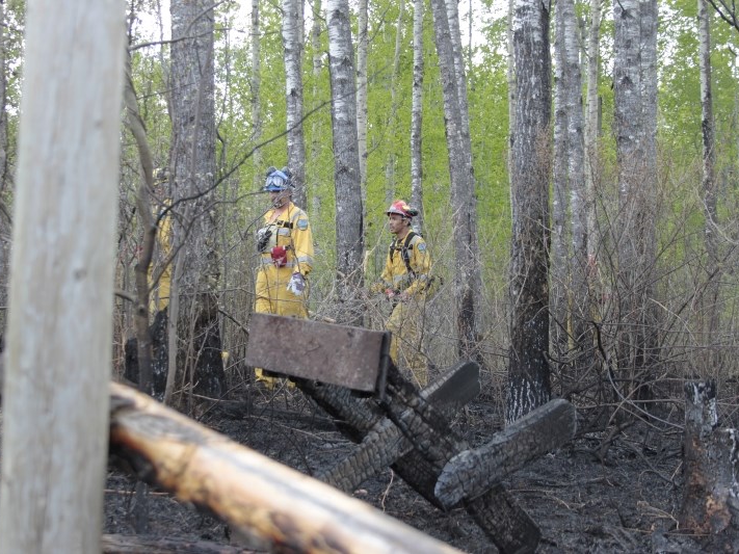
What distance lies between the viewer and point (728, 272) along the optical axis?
8.26 meters

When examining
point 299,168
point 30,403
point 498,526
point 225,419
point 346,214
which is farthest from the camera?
point 299,168

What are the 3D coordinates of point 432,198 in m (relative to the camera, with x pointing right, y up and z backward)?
(1.77, 2.21, -26.67)

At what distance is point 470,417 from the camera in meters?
8.16

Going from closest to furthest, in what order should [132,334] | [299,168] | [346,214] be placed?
[132,334]
[346,214]
[299,168]

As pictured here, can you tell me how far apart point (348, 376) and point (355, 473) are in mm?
830

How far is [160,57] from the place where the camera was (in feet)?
17.9

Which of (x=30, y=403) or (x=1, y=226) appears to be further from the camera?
(x=1, y=226)

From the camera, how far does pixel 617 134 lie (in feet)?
33.5

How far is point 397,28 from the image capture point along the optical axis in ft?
83.2

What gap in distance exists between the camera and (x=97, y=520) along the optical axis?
2.31 m

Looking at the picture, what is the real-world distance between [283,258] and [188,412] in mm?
3245

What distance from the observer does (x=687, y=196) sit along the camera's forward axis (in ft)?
26.5

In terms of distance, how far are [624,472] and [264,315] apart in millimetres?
3637

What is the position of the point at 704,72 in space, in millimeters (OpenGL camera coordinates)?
(6461, 3953, -18410)

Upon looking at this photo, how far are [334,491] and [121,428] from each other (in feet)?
2.30

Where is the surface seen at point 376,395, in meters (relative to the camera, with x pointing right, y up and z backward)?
(0.03, -0.50, -4.04)

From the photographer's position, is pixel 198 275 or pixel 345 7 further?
pixel 345 7

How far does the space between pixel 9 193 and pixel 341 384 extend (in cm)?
451

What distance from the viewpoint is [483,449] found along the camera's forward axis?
4.45 meters

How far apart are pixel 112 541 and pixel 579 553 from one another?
2435mm

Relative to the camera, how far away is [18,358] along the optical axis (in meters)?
2.24
